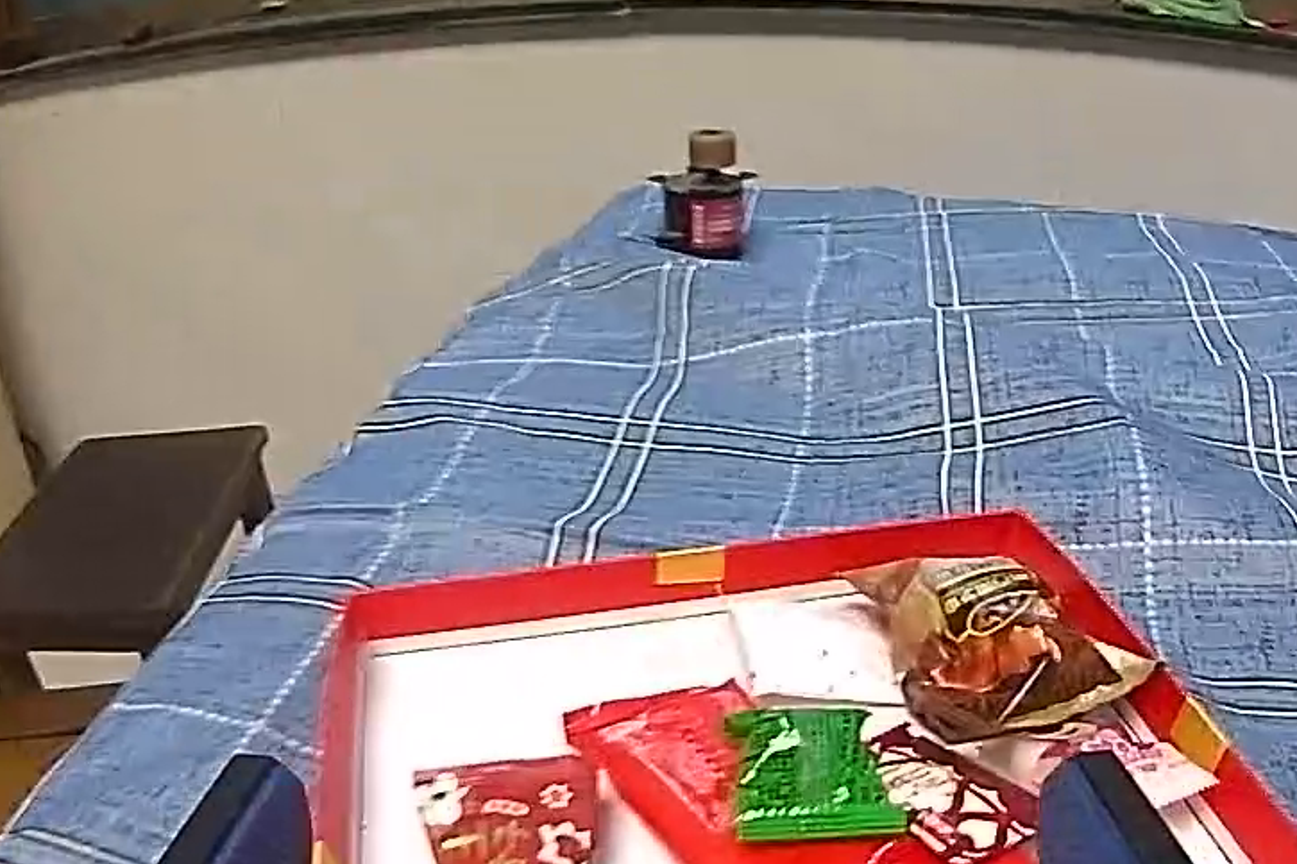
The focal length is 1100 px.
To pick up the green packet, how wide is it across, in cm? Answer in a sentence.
The green packet is approximately 4.0 cm in width.
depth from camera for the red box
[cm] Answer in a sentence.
The red box lies at roughly 39.3 cm from the camera.
